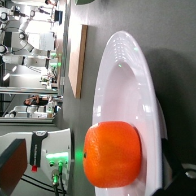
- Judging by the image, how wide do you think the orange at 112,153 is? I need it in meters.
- Something like 0.061 m.
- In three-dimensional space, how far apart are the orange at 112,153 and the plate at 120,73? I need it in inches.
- Around 3.6 in.
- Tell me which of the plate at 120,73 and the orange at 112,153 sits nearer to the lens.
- Should be the orange.
